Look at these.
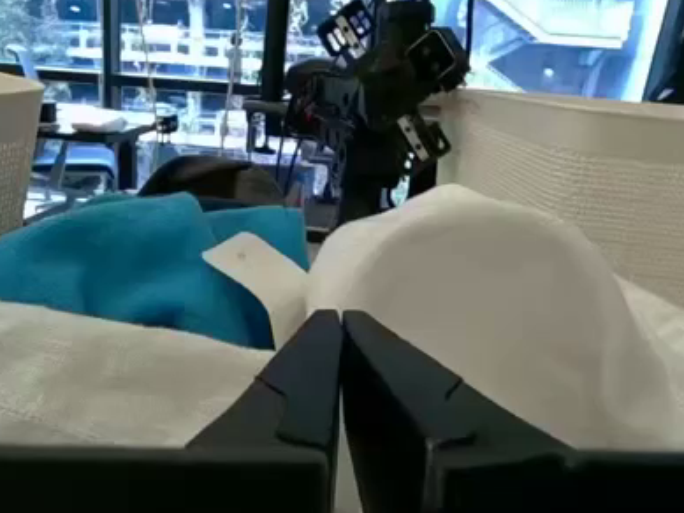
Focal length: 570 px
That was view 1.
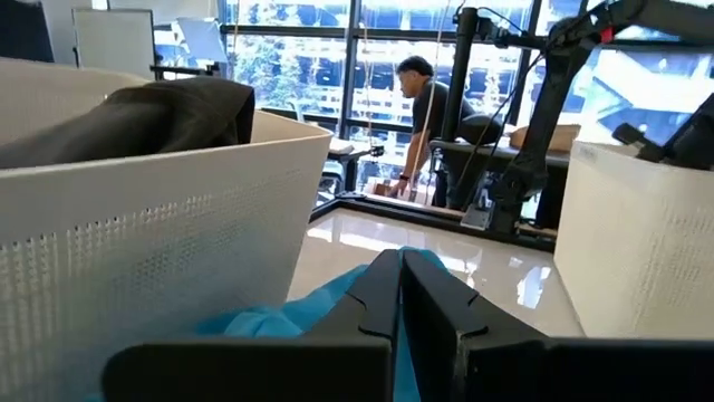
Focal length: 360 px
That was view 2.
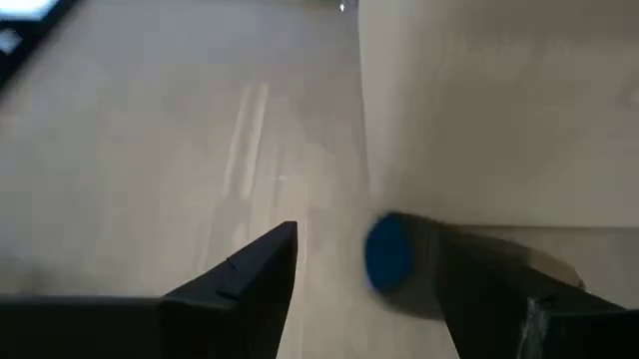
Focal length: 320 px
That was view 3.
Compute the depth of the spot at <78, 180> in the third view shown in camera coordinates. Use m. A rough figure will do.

0.3 m

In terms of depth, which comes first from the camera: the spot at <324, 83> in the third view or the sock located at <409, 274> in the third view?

the sock located at <409, 274> in the third view

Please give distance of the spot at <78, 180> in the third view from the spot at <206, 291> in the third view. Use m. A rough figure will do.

0.4 m

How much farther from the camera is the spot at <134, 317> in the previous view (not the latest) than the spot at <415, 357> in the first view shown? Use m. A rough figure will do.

0.1 m

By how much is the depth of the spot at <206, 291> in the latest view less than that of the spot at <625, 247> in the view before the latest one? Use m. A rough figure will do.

0.3 m

